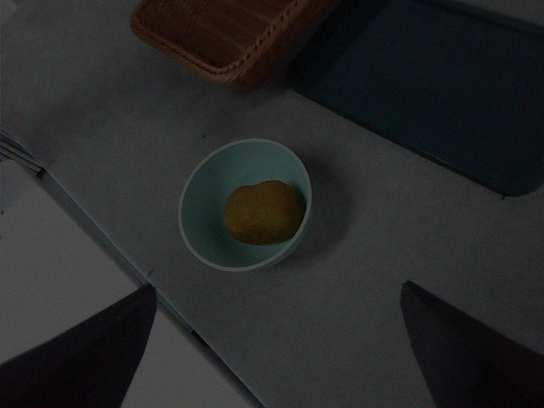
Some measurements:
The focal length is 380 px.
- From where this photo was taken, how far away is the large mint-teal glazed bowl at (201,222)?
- Roughly 13.9 inches.
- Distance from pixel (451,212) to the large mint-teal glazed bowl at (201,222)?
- Roughly 8.6 inches.
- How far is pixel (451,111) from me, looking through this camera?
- Roughly 13.8 inches.
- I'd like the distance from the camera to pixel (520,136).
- Roughly 12.8 inches.
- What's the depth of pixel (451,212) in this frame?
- Roughly 12.7 inches.
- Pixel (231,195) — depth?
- Roughly 13.8 inches.
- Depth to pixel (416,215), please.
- Roughly 13.0 inches.
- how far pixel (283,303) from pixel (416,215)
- Roughly 5.5 inches.
